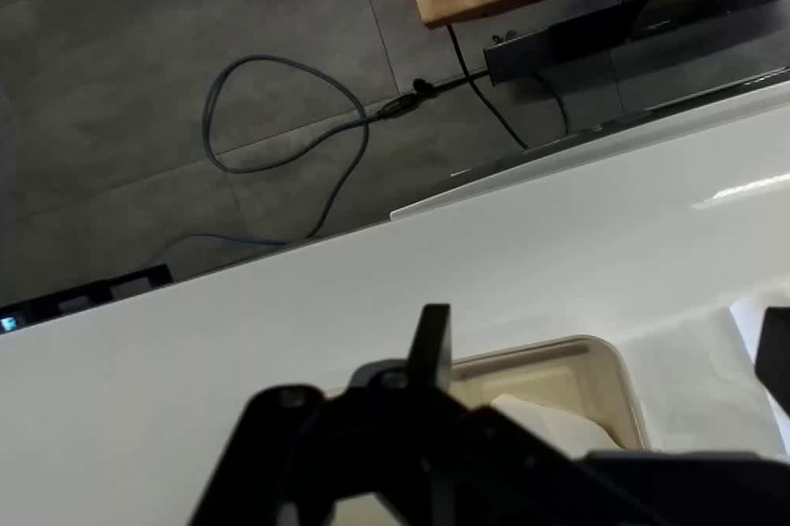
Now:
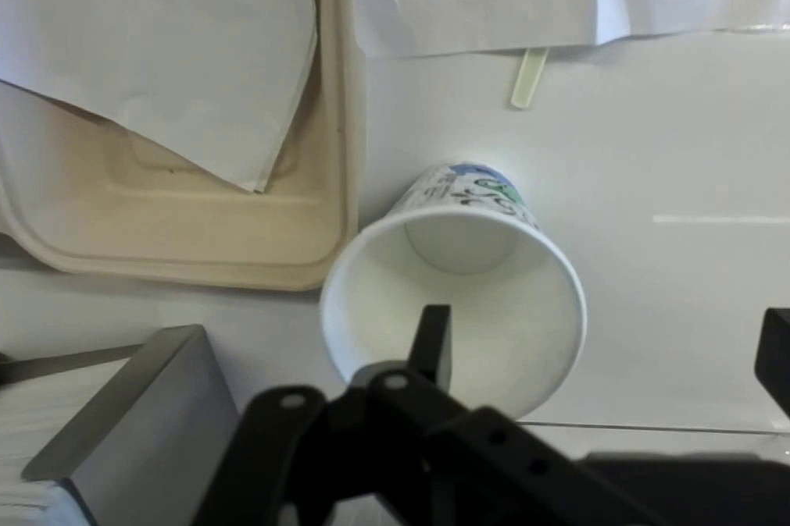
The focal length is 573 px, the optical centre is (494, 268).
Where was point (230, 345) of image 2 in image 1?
out of view
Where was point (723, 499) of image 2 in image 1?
on the gripper
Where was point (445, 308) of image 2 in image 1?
on the gripper
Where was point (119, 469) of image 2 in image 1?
out of view
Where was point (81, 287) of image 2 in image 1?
out of view
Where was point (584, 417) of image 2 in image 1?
out of view
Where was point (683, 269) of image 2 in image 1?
out of view
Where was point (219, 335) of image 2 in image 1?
out of view
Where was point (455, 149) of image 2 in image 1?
hidden
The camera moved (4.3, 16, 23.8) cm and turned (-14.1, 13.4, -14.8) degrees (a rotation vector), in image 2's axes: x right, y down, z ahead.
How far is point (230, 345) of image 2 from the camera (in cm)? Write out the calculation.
In image 1: out of view, so can't triangulate
Estimated depth ≈ 32.8 cm
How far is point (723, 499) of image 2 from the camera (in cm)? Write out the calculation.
In image 1: it moves with the camera, so can't triangulate
Estimated depth ≈ 8.6 cm
